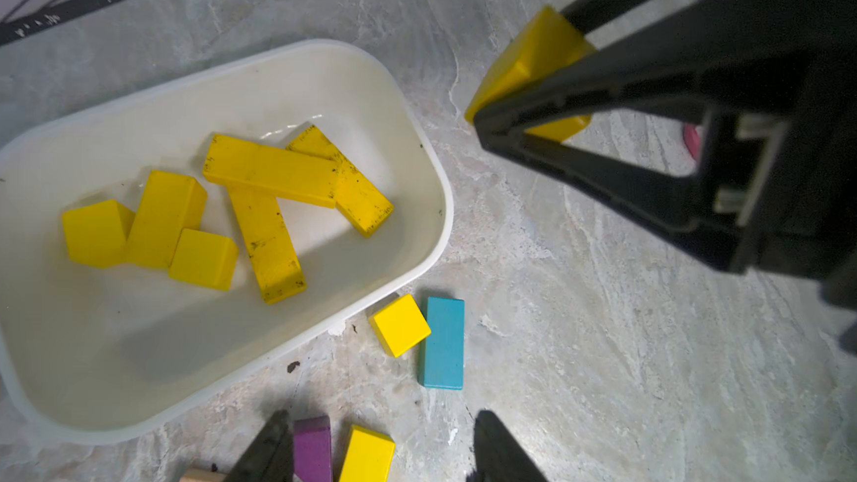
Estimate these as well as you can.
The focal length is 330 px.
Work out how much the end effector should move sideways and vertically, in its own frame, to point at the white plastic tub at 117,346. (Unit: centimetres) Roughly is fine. 17 centimeters left, 7 centimeters down
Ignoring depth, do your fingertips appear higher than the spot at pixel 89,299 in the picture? no
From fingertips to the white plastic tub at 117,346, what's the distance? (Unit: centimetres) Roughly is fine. 21 centimeters
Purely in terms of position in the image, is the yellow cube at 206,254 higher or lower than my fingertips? higher
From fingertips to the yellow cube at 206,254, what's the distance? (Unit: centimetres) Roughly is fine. 17 centimeters
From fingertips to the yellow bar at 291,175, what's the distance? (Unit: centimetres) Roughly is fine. 18 centimeters
